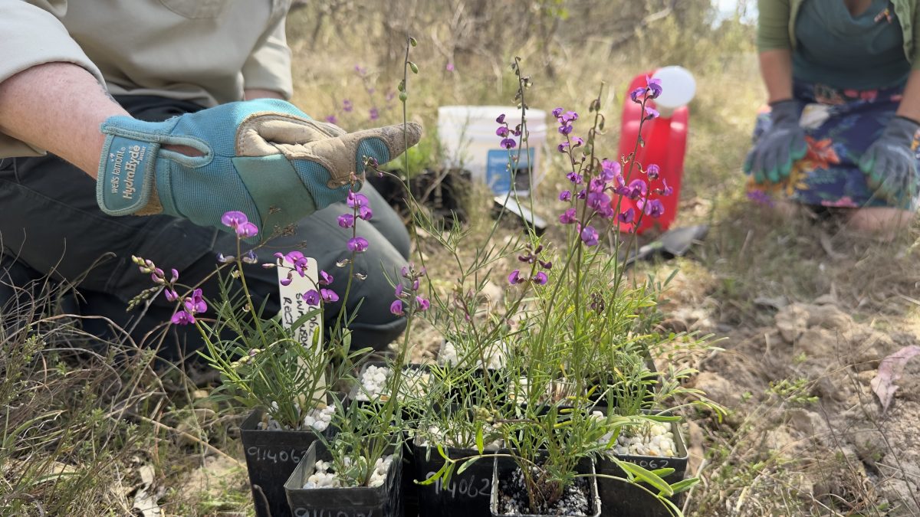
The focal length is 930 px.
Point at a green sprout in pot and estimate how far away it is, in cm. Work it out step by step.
Pixel: (258, 339)
Opposite edges: (135, 256), (325, 428)
Size in the image = √((325 - 135)² + (428 - 256)²) = 256 px
Physical size ≈ 17.1 cm
Distance = focal length · physical size / size in the image = 930 · 17.1 / 256 = 62.1 cm
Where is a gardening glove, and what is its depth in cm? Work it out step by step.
Pixel: (236, 161)
Opposite edges: (98, 173), (418, 137)
Size in the image = √((418 - 98)² + (173 - 137)²) = 322 px
Physical size ≈ 21.9 cm
Distance = focal length · physical size / size in the image = 930 · 21.9 / 322 = 63.3 cm
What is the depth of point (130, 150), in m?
0.62
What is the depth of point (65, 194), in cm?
77.3
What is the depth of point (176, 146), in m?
0.64
